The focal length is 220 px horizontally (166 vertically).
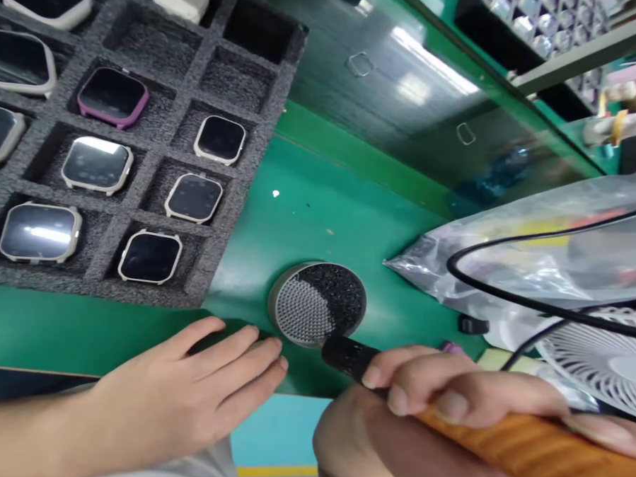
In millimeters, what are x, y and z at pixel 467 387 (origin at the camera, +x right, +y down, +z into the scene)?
(71, 101, 147)

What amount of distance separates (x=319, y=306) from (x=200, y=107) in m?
0.280

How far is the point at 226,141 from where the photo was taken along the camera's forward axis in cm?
20.8

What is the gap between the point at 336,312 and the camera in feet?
0.899

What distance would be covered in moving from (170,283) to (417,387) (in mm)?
177

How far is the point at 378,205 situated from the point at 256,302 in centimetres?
22.6

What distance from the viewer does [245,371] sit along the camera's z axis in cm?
16.3

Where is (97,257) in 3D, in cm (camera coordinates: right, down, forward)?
(-14.2, 1.7, 11.0)

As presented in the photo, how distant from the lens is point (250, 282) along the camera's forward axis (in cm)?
22.2

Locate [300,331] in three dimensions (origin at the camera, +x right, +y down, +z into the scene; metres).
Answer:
(-0.021, 0.129, 0.243)

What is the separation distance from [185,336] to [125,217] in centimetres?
12.8

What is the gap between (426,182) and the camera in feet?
1.325

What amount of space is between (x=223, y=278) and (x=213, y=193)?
0.109 meters

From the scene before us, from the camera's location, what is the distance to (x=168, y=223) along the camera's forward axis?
0.458 ft

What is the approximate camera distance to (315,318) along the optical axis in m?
0.257

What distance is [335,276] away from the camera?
10.35 inches

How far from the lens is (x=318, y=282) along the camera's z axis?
0.254 metres
